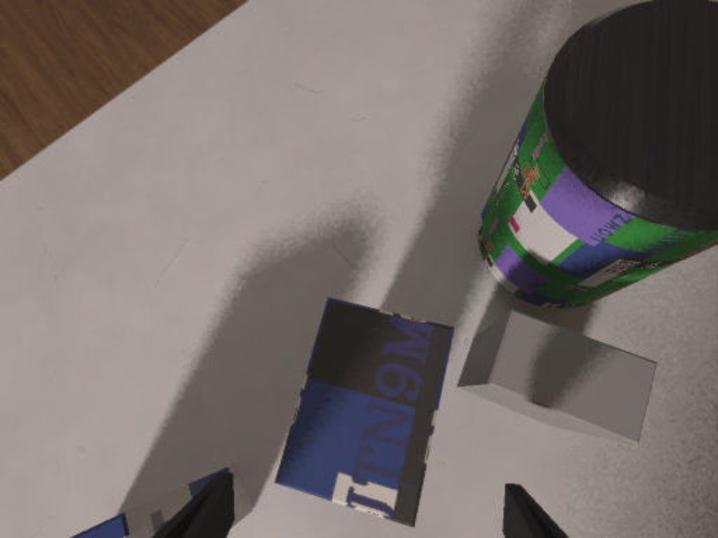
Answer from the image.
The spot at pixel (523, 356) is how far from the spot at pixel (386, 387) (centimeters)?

Approximately 5.6 cm.

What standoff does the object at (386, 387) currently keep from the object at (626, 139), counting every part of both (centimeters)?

Approximately 5.3 cm.

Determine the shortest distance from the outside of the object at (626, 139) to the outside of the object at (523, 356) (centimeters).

Approximately 2.5 cm.

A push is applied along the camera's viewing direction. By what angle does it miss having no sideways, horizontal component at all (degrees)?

Approximately 17 deg.

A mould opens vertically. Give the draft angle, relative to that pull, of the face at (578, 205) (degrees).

Approximately 0 deg.

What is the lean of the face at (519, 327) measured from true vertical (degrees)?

Approximately 90 deg.

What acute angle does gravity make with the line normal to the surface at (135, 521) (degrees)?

Approximately 90 deg.

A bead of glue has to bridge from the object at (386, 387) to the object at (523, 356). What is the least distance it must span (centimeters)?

Approximately 1.7 cm.

